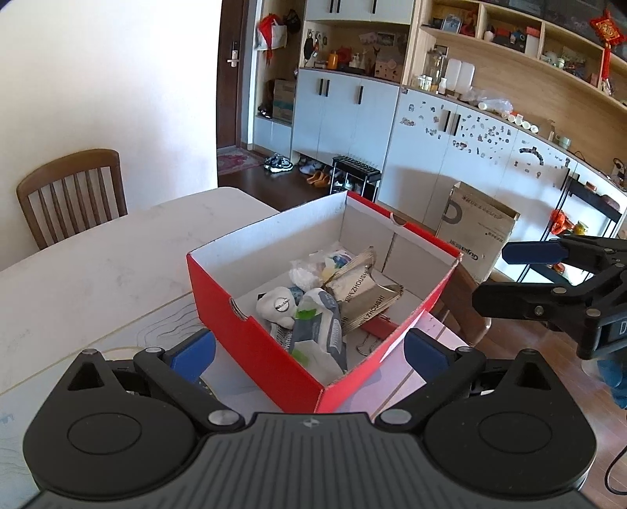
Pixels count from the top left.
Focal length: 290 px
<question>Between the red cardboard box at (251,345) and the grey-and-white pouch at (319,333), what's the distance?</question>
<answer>6.7 centimetres</answer>
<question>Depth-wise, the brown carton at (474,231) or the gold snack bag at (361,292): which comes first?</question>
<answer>the gold snack bag</answer>
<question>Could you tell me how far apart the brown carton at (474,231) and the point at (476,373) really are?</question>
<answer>168.1 centimetres</answer>
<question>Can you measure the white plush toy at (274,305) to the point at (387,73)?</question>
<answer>206.4 centimetres</answer>
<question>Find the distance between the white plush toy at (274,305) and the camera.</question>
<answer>32.9 centimetres</answer>
